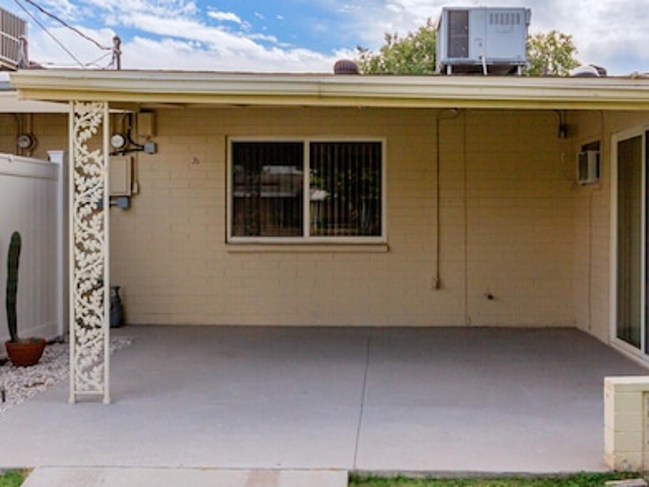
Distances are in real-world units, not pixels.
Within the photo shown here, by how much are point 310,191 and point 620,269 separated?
3.47m

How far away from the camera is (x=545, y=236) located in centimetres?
764

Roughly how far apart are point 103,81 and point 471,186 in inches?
175

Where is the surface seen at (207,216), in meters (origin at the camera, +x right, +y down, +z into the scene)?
(-1.35, -0.33, 7.88)

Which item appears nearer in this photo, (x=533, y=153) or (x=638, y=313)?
(x=638, y=313)

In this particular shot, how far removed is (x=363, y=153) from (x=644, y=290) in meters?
3.47

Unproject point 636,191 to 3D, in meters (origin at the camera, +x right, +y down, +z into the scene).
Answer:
(2.77, -0.46, 5.77)

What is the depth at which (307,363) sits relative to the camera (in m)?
6.10

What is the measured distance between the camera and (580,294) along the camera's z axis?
7.47 metres

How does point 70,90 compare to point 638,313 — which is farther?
point 638,313

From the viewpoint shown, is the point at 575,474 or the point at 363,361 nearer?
the point at 575,474

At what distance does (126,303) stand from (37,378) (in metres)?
2.38

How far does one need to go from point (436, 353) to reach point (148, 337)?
3.08m

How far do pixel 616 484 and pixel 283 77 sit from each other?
321cm

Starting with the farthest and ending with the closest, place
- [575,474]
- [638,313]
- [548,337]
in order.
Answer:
[548,337]
[638,313]
[575,474]

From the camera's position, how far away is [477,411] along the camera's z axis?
4.60 metres

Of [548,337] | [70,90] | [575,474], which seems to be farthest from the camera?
[548,337]

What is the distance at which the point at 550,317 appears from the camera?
25.3 feet

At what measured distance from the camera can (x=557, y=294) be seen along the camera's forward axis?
768 centimetres

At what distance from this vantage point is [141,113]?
7.75 meters

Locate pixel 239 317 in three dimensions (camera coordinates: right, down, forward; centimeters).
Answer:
(-99, 85, 796)

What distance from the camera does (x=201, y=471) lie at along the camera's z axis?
3.59 meters

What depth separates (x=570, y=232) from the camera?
761 cm
